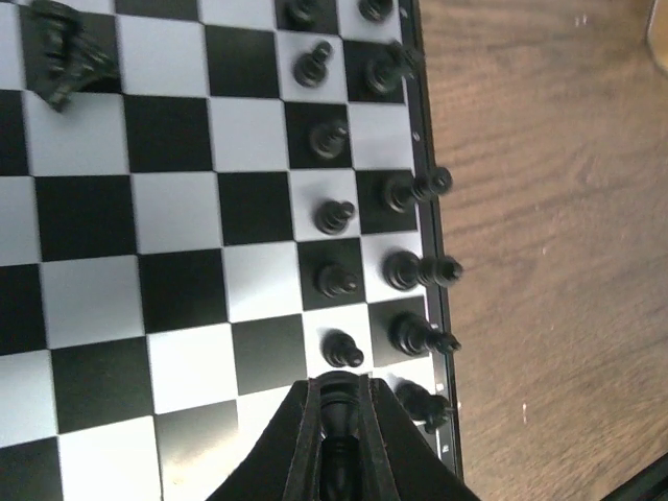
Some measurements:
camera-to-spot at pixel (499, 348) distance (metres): 0.242
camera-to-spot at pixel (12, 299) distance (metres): 0.144
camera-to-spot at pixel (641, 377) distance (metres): 0.285
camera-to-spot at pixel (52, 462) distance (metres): 0.147
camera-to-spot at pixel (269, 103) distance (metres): 0.180
